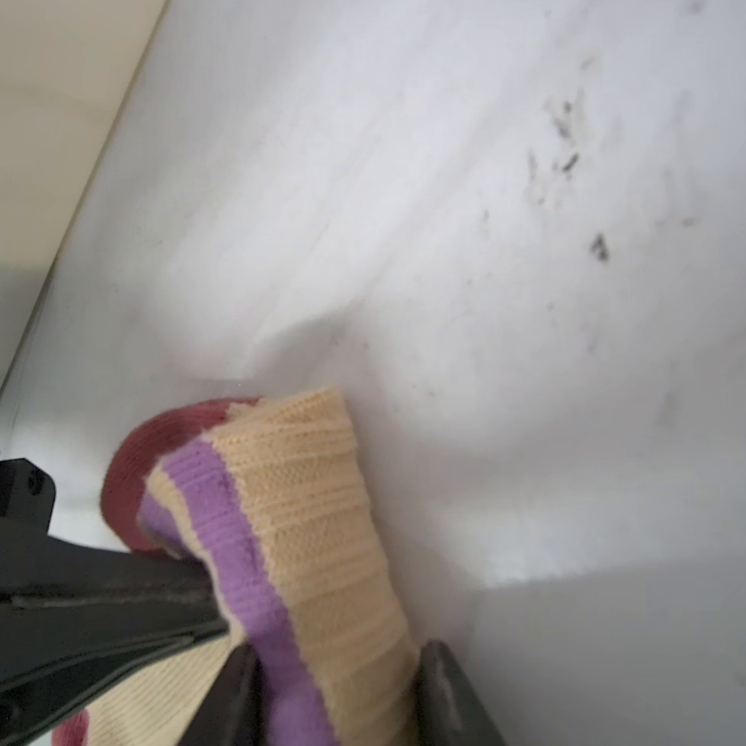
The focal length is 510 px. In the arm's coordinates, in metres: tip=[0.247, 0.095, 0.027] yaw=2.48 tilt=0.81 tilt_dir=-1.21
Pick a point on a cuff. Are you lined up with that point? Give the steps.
Cuff: pixel (318, 581)
Where the gripper would land if it went straight down: (329, 672)
Offset right in the image ≈ 0.002 m
Offset up in the image ≈ 0.019 m
Image right, in the arm's axes = (cos(yaw), sin(yaw)) = (cos(2.48), sin(2.48)) = (-0.789, 0.614)
Image up, in the arm's axes = (-sin(yaw), cos(yaw)) = (-0.614, -0.789)
Move = offset right × image right + offset up × image up = 0.002 × (-0.789, 0.614) + 0.019 × (-0.614, -0.789) = (-0.013, -0.014) m
Target = tip + move = (0.247, 0.095) + (-0.013, -0.014) = (0.234, 0.081) m
Length of the move = √((-0.013)² + (-0.014)²) = 0.019 m
Lined up (within 0.02 m)? 0.019 < 0.02, so yes
